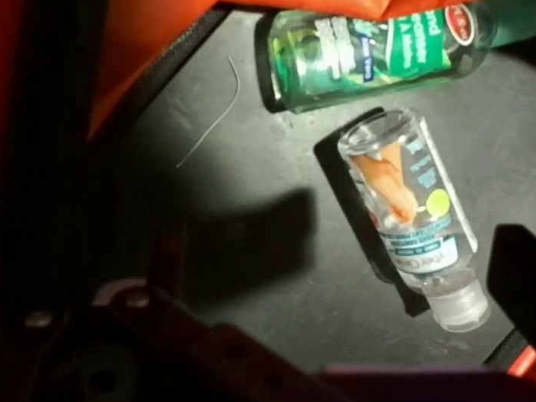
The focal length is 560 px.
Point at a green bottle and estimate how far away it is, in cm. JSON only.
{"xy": [344, 59], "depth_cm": 20.5}
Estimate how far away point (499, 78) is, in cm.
25.3
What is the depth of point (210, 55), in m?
0.218
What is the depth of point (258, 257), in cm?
23.9
